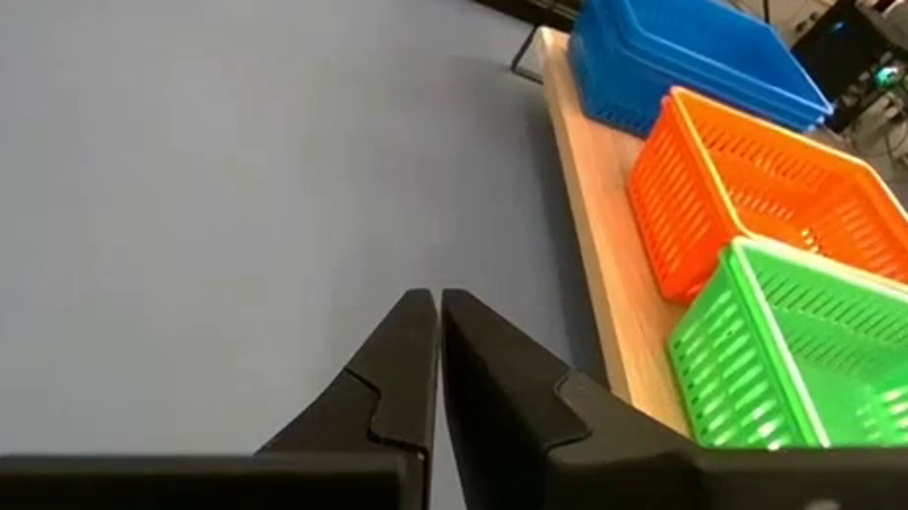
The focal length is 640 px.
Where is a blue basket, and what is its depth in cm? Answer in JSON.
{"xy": [644, 55], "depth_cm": 39.4}
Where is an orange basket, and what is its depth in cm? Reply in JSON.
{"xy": [701, 167], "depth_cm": 31.9}
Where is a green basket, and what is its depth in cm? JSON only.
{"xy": [822, 359], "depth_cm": 32.0}
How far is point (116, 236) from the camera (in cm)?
28.4
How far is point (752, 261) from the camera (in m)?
0.273
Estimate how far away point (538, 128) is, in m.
0.483
